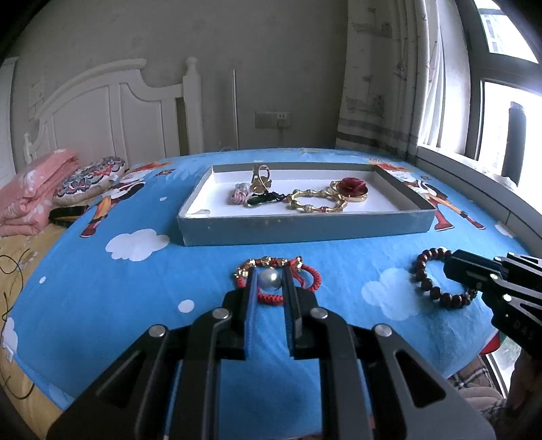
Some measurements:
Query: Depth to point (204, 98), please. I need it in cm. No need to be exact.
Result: About 84 cm.
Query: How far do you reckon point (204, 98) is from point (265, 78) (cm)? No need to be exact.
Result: About 31 cm.
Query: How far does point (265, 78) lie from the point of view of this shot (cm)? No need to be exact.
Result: About 83 cm.
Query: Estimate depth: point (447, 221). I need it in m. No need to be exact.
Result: About 0.24 m.
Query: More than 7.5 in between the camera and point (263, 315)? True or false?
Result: False.
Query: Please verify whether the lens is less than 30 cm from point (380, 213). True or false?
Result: True.
